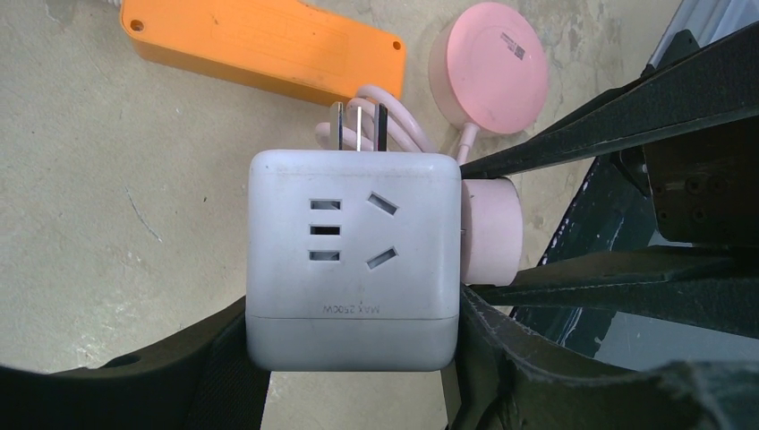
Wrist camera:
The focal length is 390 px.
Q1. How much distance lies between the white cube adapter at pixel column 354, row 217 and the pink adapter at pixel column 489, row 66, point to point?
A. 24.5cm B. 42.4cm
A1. A

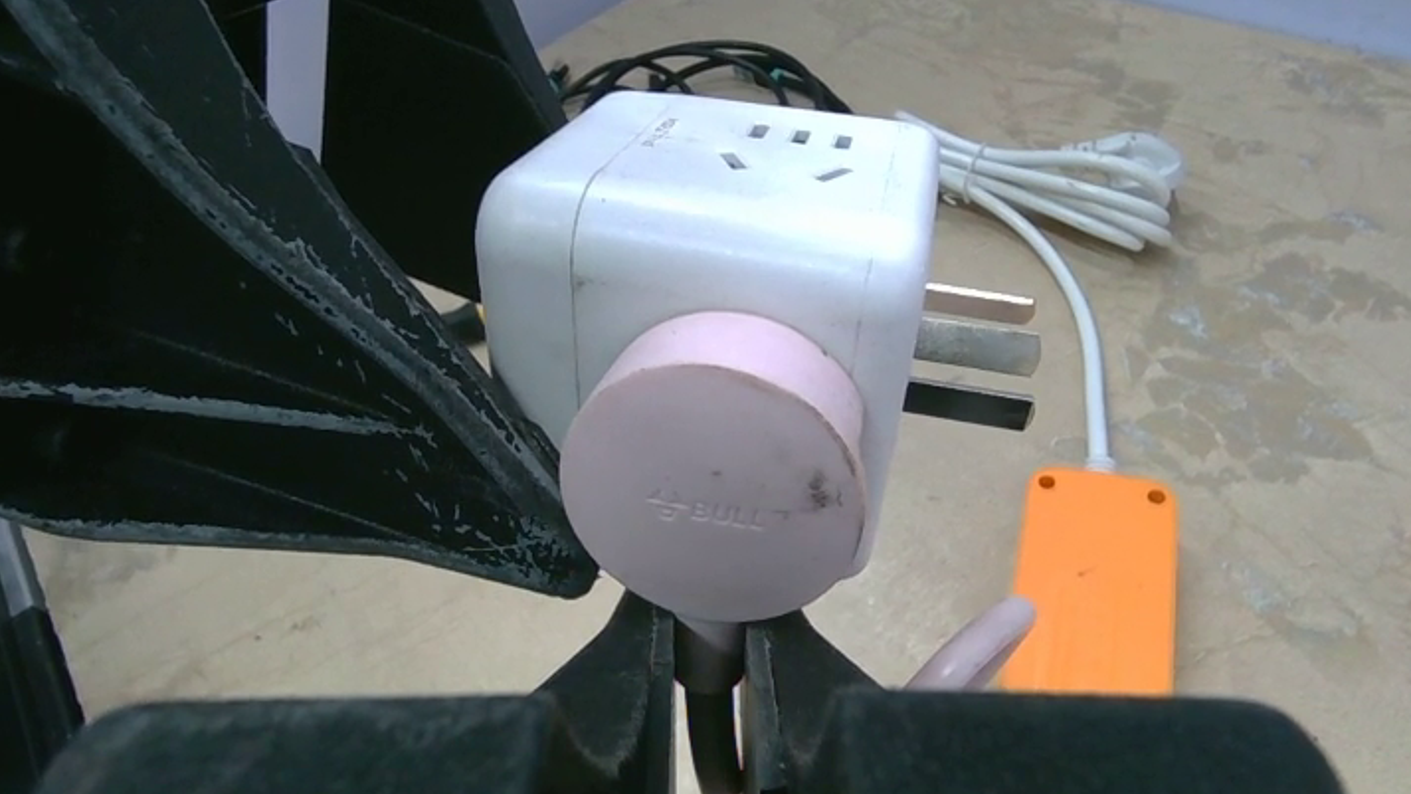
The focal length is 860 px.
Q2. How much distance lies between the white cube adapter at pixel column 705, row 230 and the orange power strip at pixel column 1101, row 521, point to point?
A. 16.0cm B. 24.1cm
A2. B

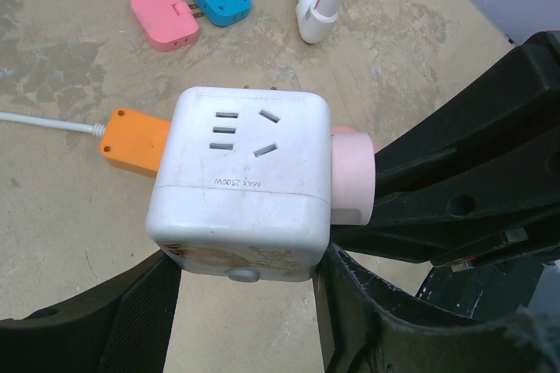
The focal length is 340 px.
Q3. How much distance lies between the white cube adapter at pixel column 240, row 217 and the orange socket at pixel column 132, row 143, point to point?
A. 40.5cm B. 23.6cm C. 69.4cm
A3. B

